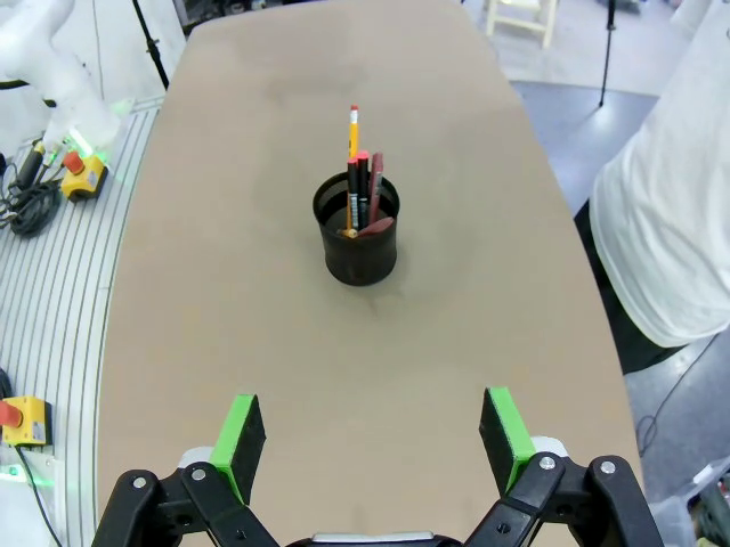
**Question:** Is the spot at pixel [54, 250] farther from the camera than the spot at pixel [121, 292]?
**Answer:** Yes

**Question:** Is the pen holder at pixel [359, 228] farther from the camera than the spot at pixel [379, 125]?
**Answer:** No

**Question:** Is the spot at pixel [311, 303] farther from the camera than the spot at pixel [234, 173]?
**Answer:** No

**Question:** Is the spot at pixel [366, 359] farther from the camera than the spot at pixel [309, 115]?
**Answer:** No

